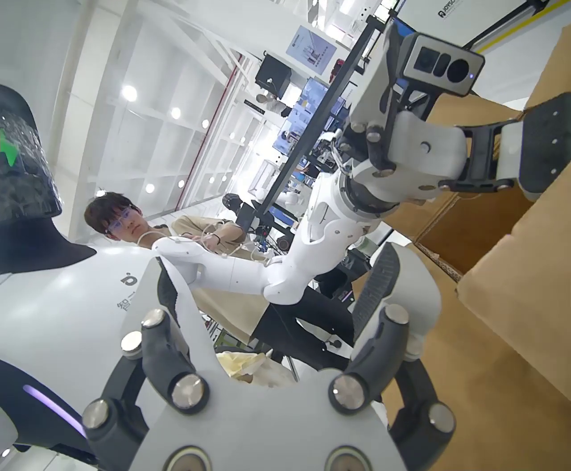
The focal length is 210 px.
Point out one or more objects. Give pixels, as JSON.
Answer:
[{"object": "cardboard", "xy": [512, 311]}]

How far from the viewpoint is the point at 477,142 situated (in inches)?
6.32

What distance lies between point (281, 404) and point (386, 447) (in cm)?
3.3

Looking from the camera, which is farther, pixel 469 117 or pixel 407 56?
pixel 469 117

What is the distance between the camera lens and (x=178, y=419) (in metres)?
0.061

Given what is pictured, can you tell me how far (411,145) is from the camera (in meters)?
0.169

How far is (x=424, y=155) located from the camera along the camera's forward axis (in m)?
0.169

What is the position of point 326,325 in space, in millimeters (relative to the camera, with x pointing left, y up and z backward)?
(-191, -388, -931)

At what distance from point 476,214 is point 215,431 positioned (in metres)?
0.422

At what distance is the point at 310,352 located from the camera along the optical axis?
0.897 m

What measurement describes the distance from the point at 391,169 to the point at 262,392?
179 millimetres

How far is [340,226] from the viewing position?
30.8 cm

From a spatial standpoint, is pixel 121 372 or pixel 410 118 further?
pixel 410 118

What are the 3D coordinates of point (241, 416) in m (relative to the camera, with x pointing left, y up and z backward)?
(0.012, -0.053, -0.062)

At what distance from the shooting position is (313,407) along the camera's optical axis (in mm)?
63

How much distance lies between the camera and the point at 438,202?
32.9cm

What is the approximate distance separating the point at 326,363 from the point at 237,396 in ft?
3.154

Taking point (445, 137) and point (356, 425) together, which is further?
point (445, 137)
